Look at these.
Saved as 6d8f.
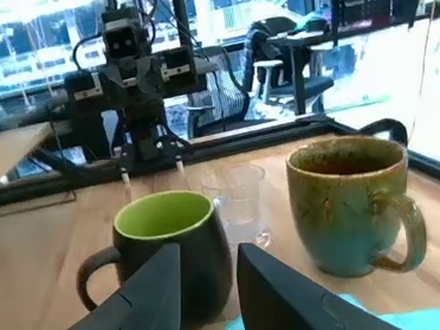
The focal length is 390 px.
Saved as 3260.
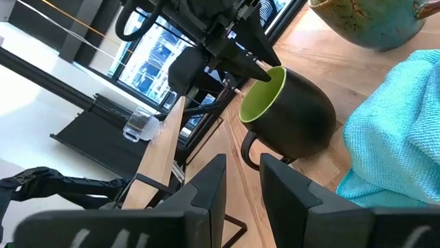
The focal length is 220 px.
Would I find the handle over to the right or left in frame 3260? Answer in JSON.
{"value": "right"}
